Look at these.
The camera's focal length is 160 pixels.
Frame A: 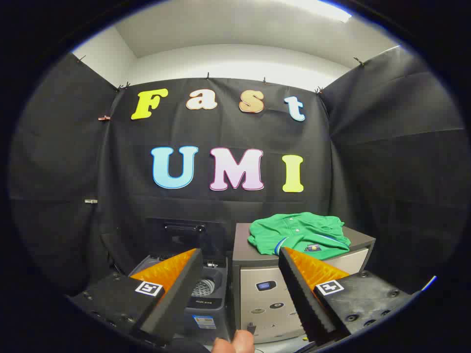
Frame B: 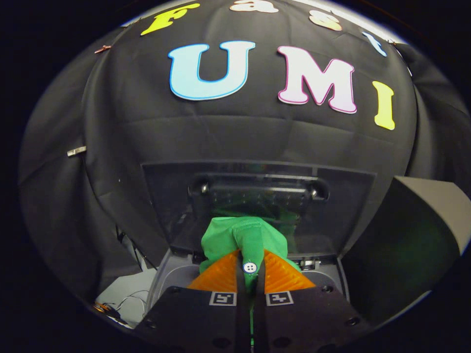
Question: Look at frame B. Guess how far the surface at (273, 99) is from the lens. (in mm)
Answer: 496 millimetres

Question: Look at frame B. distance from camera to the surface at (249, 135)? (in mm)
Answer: 550 millimetres

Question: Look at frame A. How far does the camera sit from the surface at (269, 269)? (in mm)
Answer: 291 millimetres

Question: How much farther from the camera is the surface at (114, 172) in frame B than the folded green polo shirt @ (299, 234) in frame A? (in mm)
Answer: 220 millimetres

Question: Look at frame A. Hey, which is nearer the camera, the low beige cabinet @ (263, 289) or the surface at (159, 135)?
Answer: The low beige cabinet @ (263, 289)

